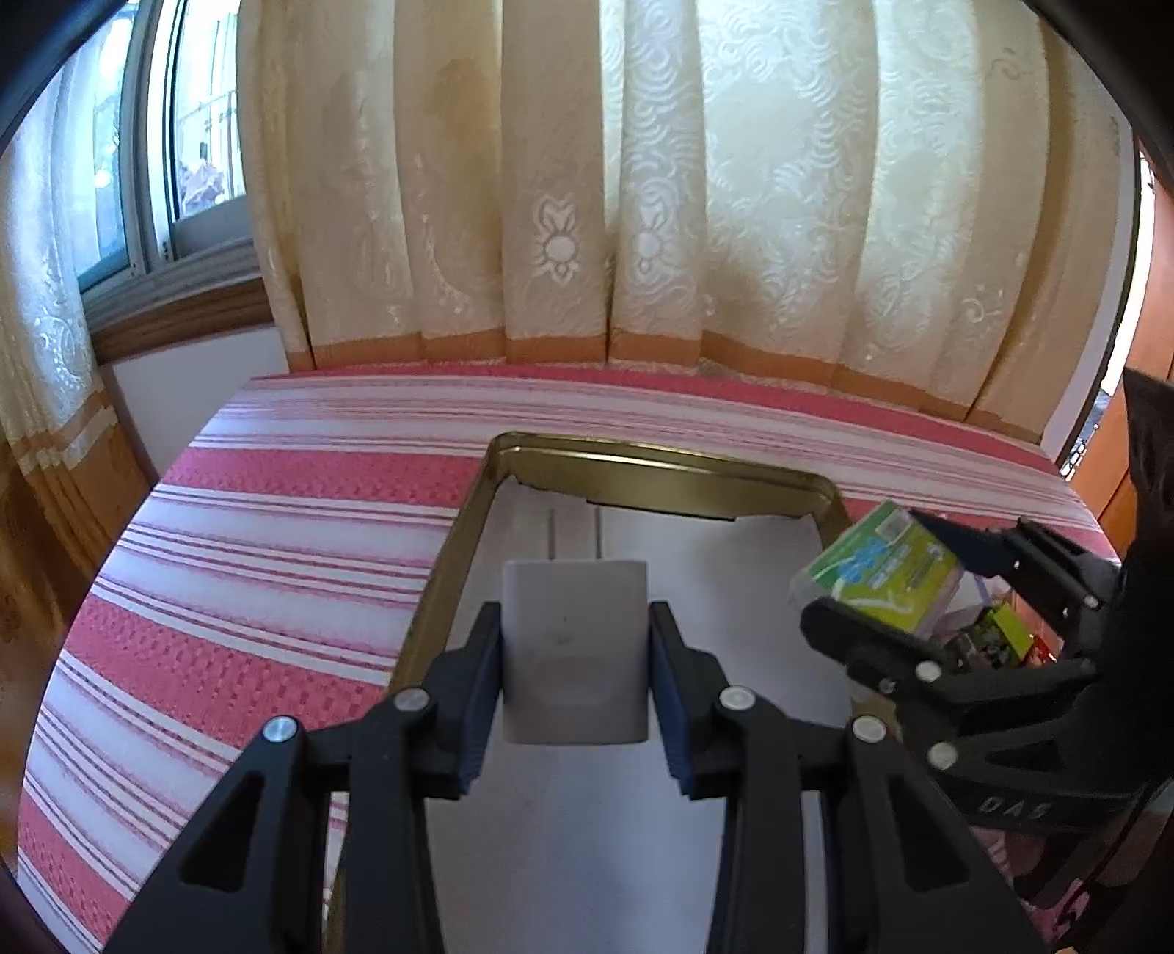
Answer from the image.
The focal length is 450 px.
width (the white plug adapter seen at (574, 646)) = 3.5 centimetres
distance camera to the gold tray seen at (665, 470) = 24.5 centimetres
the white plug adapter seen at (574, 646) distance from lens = 10.3 centimetres
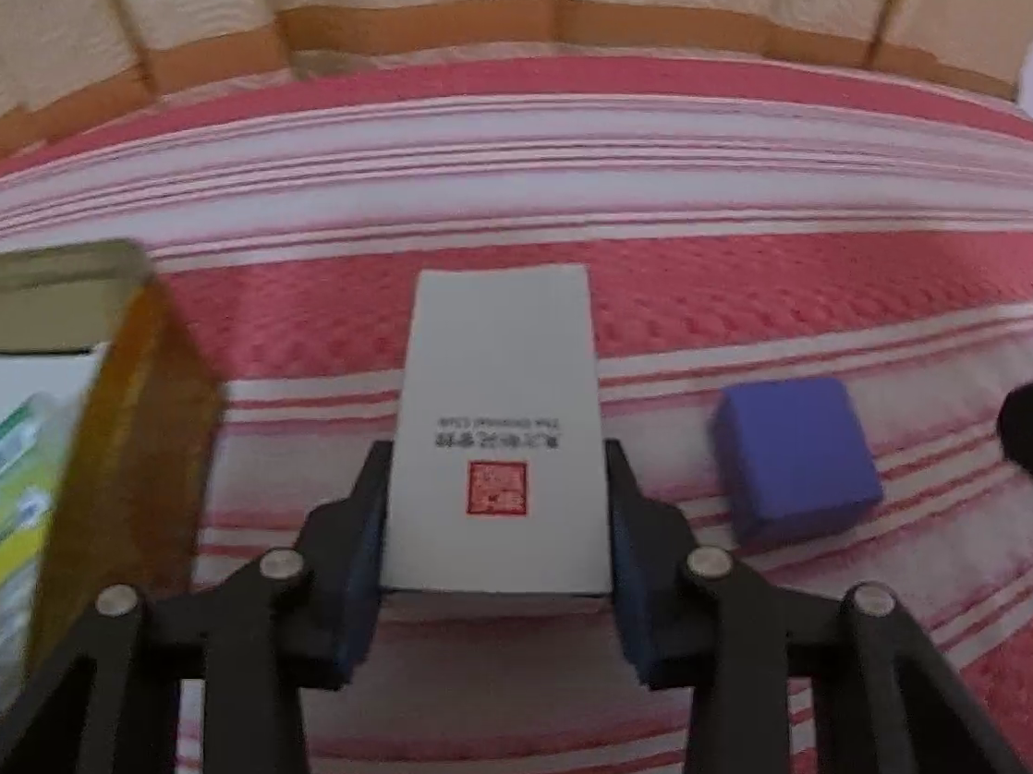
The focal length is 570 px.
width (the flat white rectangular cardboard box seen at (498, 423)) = 3.9 centimetres
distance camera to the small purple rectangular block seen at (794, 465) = 11.7 centimetres
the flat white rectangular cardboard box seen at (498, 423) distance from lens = 10.6 centimetres
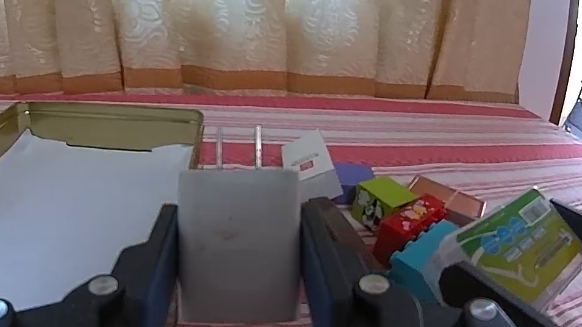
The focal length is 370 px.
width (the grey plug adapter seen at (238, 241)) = 3.4 centimetres
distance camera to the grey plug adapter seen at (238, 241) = 10.3 centimetres
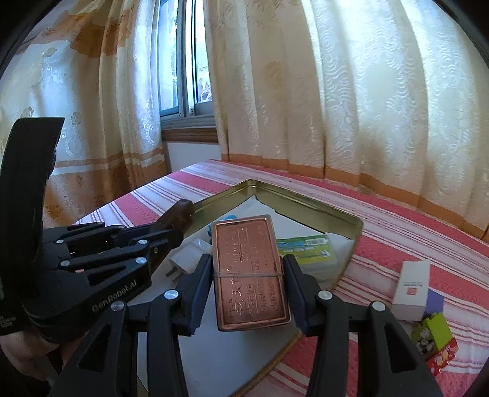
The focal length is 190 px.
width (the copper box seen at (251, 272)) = 4.0 centimetres
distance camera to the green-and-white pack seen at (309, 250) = 19.0 centimetres
